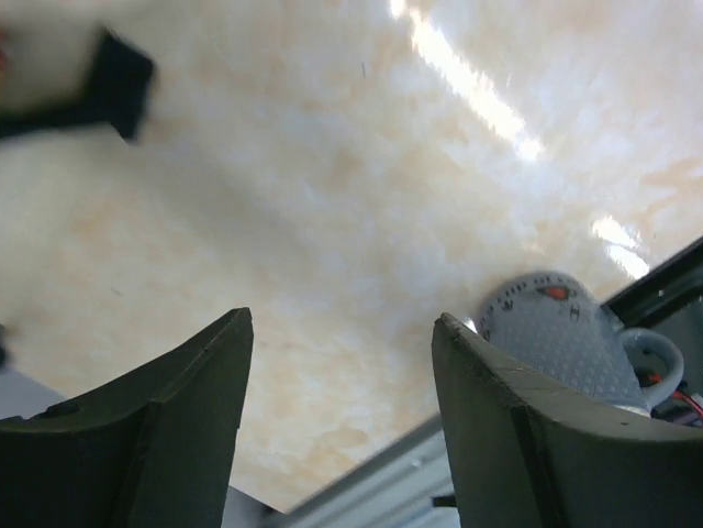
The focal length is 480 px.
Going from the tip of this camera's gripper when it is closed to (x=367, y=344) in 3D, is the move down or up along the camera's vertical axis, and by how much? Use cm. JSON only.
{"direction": "down", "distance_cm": 3.2}

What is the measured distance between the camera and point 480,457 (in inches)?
3.91

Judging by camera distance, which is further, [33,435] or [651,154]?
[651,154]

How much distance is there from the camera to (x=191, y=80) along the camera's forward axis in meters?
0.221

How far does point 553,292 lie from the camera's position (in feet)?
0.860

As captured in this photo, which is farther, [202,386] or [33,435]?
[202,386]

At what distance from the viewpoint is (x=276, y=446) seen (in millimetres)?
353

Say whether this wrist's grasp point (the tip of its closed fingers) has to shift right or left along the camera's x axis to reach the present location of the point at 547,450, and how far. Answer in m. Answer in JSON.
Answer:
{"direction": "right", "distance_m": 0.032}

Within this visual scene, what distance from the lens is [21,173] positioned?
0.241 m

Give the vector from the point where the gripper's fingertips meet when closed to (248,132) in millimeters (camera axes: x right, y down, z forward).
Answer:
(-47, -84, 85)

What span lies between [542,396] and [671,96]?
0.686 feet

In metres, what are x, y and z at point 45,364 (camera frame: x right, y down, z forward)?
(-0.208, 0.068, 0.313)

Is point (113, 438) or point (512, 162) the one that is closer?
point (113, 438)

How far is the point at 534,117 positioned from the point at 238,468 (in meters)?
0.320

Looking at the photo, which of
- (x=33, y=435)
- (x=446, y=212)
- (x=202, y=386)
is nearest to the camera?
(x=33, y=435)

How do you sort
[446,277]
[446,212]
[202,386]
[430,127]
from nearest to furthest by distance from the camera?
[202,386] < [430,127] < [446,212] < [446,277]

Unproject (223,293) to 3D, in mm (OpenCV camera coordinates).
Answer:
(-77, 17, 283)

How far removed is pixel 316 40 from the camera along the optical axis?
0.212m

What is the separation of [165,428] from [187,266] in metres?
0.208

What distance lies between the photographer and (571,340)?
9.30 inches

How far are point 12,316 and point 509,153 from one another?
30.8 cm

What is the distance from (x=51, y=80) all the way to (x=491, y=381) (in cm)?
23.6

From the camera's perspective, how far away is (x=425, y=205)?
0.253 m

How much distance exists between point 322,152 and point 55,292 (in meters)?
0.187

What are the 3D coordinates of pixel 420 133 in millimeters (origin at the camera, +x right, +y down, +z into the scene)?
(33, -64, 234)

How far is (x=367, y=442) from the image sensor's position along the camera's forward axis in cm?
35.1

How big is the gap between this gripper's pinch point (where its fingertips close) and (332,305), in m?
0.139
